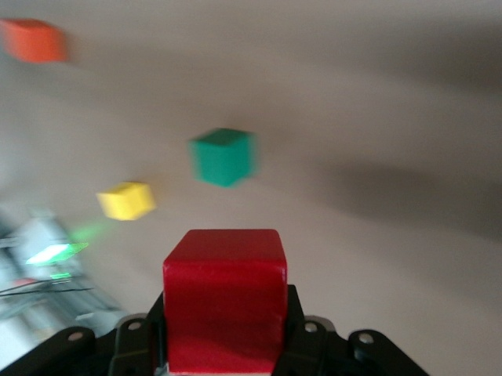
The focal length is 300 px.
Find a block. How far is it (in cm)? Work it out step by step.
Position in the image: (225, 283)
Endpoints: (165, 301), (286, 301)
Span in the image = 286 − 165 = 121 px
Physical span ≈ 5.0 cm
Distance = focal length × physical span ÷ span in the image = 300 × 5.0 ÷ 121 = 12.4 cm
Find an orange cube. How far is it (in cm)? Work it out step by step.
Position in the image: (32, 41)
Endpoints: (33, 19), (33, 62)
Span in the image = 62 − 19 = 43 px
Physical span ≈ 6.7 cm
Distance = focal length × physical span ÷ span in the image = 300 × 6.7 ÷ 43 = 46.7 cm
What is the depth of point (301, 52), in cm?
26.8
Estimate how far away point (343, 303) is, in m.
0.372
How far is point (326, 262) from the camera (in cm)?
36.0
